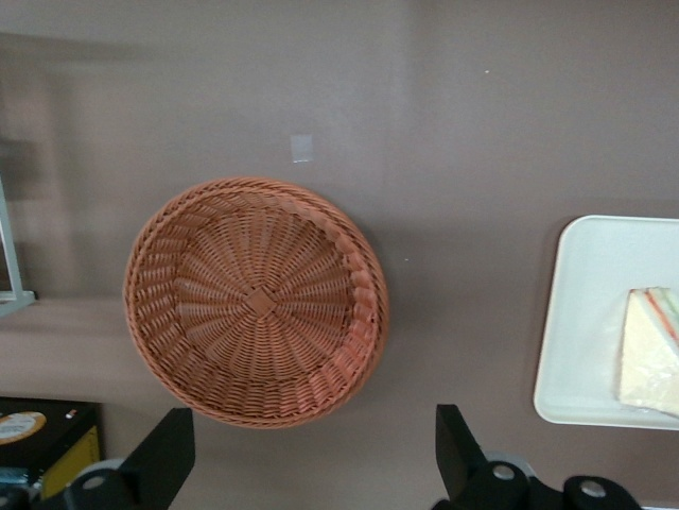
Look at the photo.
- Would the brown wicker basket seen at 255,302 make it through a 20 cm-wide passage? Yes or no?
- no
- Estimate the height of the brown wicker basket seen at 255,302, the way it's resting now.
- 5.8 cm
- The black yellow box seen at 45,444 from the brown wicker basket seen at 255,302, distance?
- 28.4 cm
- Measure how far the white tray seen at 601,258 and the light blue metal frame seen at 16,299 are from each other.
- 70.0 cm
